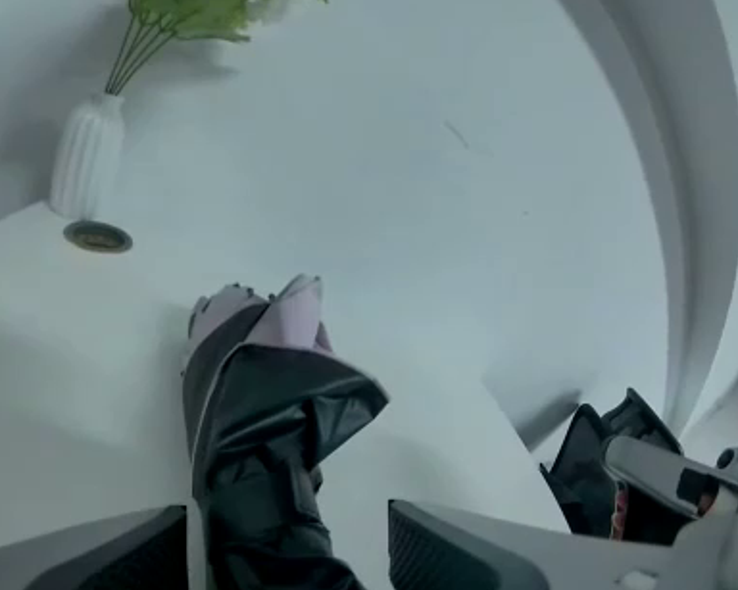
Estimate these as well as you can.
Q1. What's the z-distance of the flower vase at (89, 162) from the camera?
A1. 18.7 centimeters

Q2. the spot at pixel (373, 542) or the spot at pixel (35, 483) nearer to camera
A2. The spot at pixel (35, 483)

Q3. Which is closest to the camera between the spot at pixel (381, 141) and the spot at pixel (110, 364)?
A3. The spot at pixel (110, 364)

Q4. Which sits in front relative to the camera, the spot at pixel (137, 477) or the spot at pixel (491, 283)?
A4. The spot at pixel (137, 477)

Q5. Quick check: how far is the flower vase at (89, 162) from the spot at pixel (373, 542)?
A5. 38.8 centimeters

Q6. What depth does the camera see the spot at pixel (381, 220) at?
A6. 39.0 centimeters

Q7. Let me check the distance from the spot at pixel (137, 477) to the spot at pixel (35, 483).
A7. 4.6 centimeters

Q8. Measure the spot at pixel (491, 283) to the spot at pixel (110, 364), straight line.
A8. 52.7 centimeters

